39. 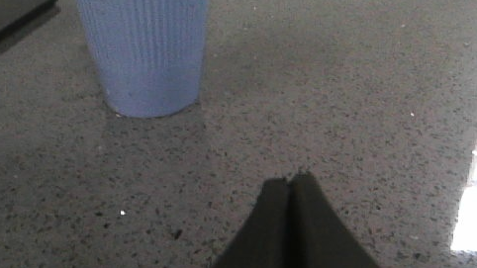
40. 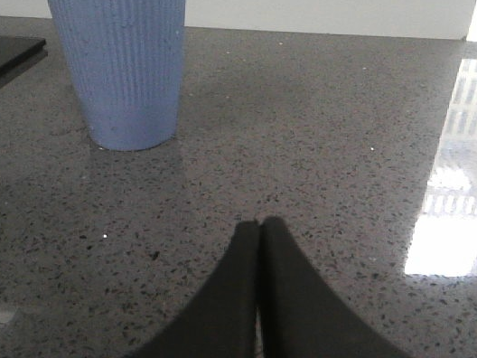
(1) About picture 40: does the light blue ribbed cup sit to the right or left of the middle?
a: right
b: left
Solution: b: left
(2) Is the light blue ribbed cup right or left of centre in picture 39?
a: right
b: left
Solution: b: left
